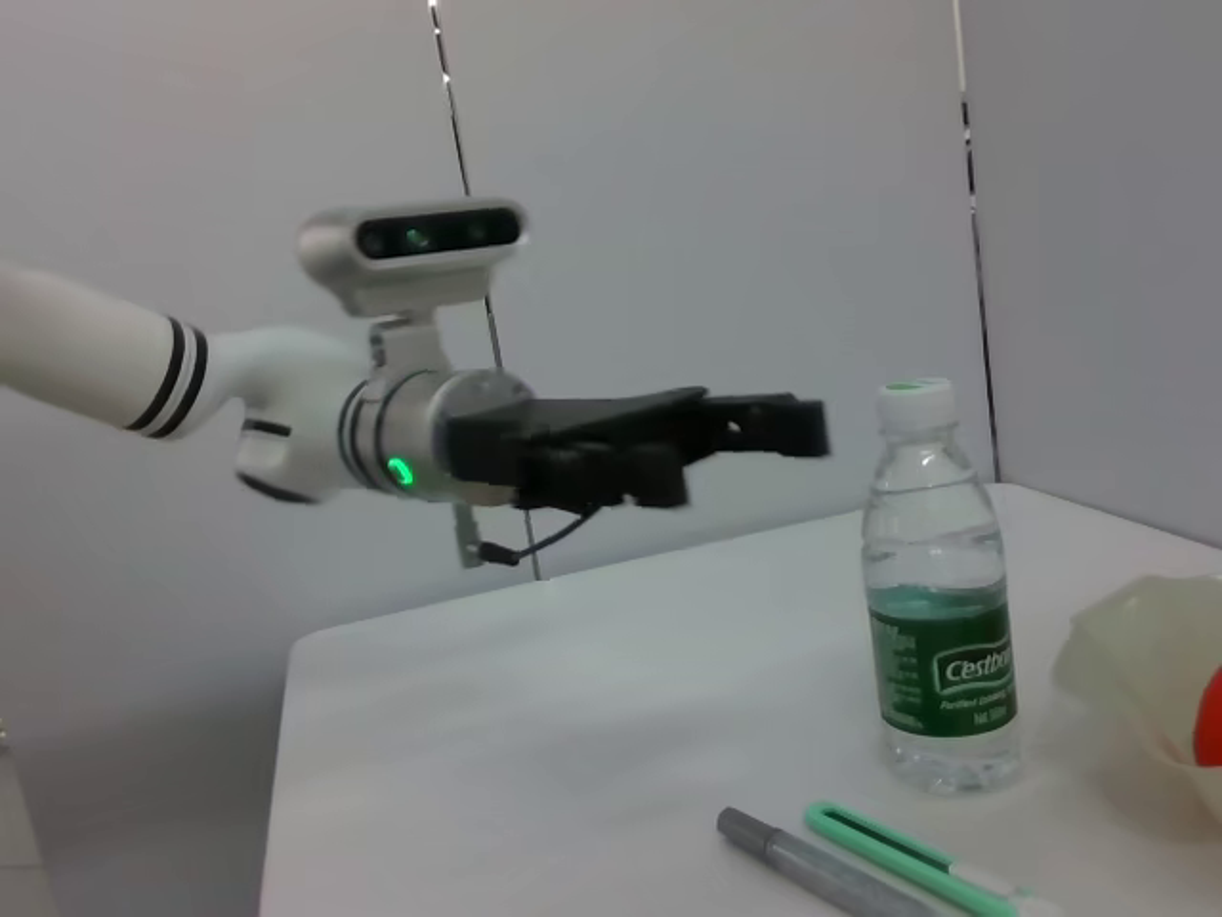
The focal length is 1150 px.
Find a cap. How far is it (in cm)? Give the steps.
Location: (913, 405)
Edges: (878, 409), (954, 401)
Size in the image = sqrt((954 - 878)**2 + (409 - 401)**2) = 76 px
Actual size ~ 3.0 cm
Depth = focal length * actual size / size in the image = 1150 * 3.0 / 76 = 45.4 cm
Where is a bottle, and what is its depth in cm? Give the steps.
Location: (930, 535)
Edges: (917, 381), (954, 794)
Size in the image = sqrt((954 - 917)**2 + (794 - 381)**2) = 415 px
Actual size ~ 17.8 cm
Depth = focal length * actual size / size in the image = 1150 * 17.8 / 415 = 49.3 cm
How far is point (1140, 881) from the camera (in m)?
0.424
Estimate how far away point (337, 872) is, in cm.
51.7
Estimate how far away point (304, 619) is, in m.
0.872
